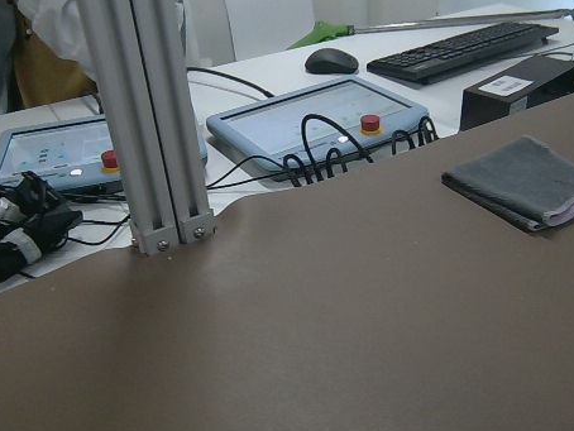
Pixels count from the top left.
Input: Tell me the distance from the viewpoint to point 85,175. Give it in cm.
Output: Around 78 centimeters.
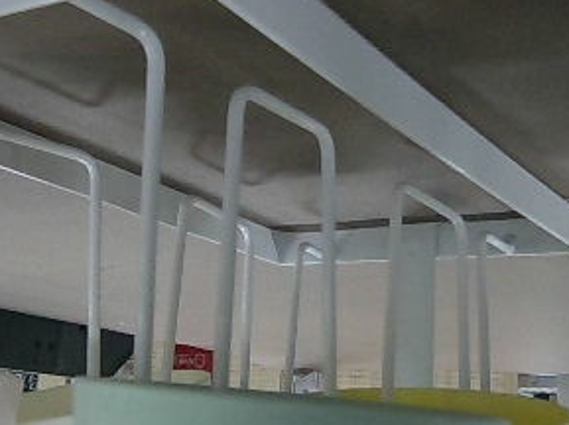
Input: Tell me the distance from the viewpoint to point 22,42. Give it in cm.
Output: Around 22 centimeters.
